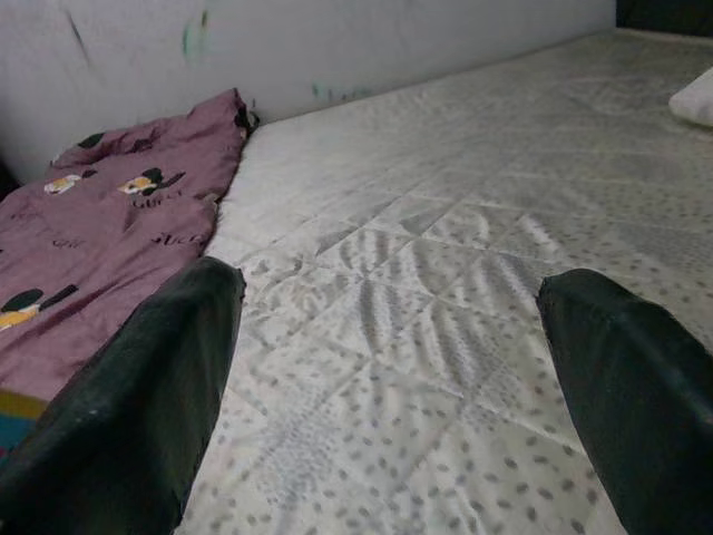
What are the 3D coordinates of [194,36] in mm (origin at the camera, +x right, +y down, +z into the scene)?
(-445, -624, 1240)

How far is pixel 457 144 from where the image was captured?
82.2 centimetres

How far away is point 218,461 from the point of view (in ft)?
1.17

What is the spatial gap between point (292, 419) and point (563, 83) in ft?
3.07

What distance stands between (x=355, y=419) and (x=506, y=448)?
114 mm

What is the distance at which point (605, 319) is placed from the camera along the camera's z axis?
7.8 cm

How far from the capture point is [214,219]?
792mm

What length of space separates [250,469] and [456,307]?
0.763 feet

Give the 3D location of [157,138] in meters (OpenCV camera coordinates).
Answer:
(-0.565, -0.355, 1.284)

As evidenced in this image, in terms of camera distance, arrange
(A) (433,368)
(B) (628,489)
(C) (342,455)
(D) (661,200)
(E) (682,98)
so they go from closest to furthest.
1. (B) (628,489)
2. (C) (342,455)
3. (A) (433,368)
4. (D) (661,200)
5. (E) (682,98)

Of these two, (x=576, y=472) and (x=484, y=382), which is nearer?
(x=576, y=472)

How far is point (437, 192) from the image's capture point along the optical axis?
2.200ft

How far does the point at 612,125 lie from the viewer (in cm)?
72.8

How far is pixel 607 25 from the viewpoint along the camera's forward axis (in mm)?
1243

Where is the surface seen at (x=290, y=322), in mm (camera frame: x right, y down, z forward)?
(-72, 63, 488)

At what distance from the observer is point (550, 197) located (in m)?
0.58

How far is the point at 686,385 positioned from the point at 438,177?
673 mm

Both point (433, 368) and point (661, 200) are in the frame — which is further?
point (661, 200)

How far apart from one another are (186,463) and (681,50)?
1218 mm

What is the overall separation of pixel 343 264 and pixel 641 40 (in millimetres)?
1029

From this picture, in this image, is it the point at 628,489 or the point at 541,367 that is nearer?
the point at 628,489

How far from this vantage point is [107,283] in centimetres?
62.9

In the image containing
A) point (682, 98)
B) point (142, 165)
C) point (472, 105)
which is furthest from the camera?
point (142, 165)
